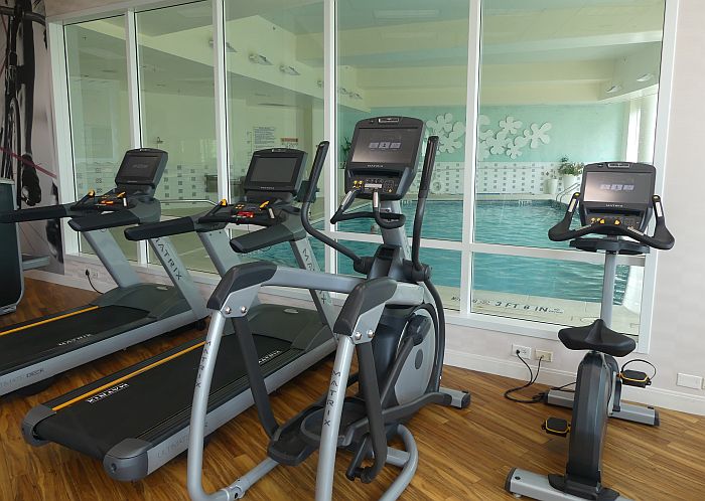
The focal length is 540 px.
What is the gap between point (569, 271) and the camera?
353 cm

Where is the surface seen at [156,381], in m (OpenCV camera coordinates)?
(-1.10, 0.74, 3.05)

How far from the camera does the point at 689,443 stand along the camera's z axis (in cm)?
277

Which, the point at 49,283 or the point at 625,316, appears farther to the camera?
the point at 49,283

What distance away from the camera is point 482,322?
11.9 feet

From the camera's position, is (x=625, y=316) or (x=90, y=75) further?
(x=90, y=75)

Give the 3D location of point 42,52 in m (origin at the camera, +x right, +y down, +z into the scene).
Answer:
(-3.17, -2.03, 5.58)

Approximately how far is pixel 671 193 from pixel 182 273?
340 cm

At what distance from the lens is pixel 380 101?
163 inches

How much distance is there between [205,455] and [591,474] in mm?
1746

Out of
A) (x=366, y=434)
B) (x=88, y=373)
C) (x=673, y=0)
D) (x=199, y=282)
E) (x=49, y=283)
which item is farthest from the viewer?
(x=49, y=283)

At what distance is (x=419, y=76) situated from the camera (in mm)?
3984

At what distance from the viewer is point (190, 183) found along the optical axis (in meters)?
5.25

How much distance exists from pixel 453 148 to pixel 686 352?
189 centimetres

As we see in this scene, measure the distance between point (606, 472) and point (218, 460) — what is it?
1.82 meters

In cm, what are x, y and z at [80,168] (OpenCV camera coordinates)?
(-292, -88, 584)

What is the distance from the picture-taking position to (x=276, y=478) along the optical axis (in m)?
2.45

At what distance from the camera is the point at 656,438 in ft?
9.23

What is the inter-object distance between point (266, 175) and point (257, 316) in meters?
1.10

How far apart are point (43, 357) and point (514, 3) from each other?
369 cm

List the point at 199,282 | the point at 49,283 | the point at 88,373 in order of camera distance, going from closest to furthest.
the point at 88,373, the point at 199,282, the point at 49,283

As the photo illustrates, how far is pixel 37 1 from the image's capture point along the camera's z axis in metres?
5.54
